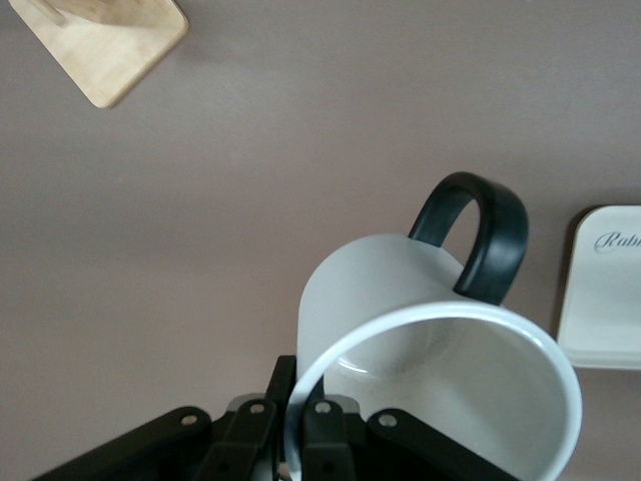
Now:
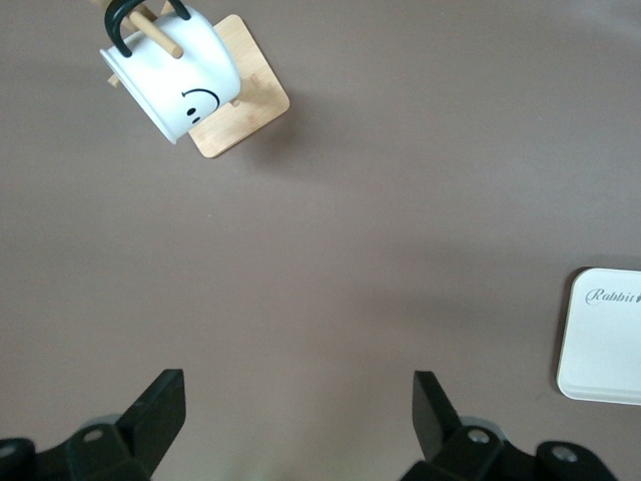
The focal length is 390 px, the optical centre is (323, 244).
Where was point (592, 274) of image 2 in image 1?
[604, 213]
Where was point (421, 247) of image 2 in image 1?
[377, 196]
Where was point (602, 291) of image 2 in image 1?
[617, 234]
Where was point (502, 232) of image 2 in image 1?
[481, 169]
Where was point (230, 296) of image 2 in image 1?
[160, 271]
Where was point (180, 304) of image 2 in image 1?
[108, 284]
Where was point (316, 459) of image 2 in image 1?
hidden
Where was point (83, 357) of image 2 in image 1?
[20, 347]
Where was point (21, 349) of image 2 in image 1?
out of view
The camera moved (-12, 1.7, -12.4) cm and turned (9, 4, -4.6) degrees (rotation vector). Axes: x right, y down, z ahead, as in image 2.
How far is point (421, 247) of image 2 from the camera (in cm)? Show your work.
In image 1: (377, 196)
Lens distortion: small
Without the rotation = (377, 196) rotated by (-9, -4, 4.6) degrees = (350, 261)
Disparity in x = 350 - 421 = -71 px
Pixels from centre = 350 - 323 = 27 px
Depth = (focal length · move right - pixels from centre · move ahead) / disparity = (390 · (-12) - 27 · (-12.4)) / (-71) = (-4680 - (-334.8)) / (-71) = -4345.2 / (-71) = 61.2 cm
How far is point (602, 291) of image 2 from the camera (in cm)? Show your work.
In image 1: (617, 234)
Lens distortion: small
Without the rotation = (617, 234) rotated by (-9, -4, 4.6) degrees = (577, 316)
Disparity in x = 577 - 602 = -25 px
Pixels from centre = 577 - 323 = 254 px
Depth = (focal length · move right - pixels from centre · move ahead) / disparity = (390 · (-12) - 254 · (-12.4)) / (-25) = (-4680 - (-3149.6)) / (-25) = -1530.4 / (-25) = 61.2 cm
